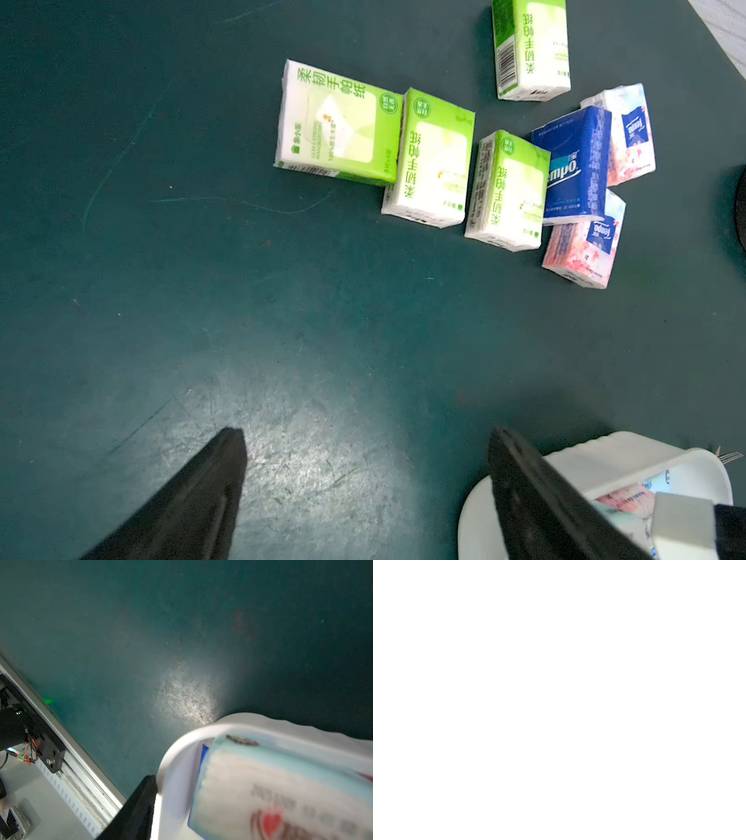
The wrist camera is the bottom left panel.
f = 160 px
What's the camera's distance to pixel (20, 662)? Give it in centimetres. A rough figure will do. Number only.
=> 26
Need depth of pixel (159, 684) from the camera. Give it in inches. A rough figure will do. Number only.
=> 6
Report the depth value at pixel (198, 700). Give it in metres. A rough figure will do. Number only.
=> 0.15
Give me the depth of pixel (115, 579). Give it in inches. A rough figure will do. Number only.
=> 6
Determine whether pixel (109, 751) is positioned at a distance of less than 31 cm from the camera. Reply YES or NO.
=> YES
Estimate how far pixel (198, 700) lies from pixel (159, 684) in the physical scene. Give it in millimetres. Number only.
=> 44
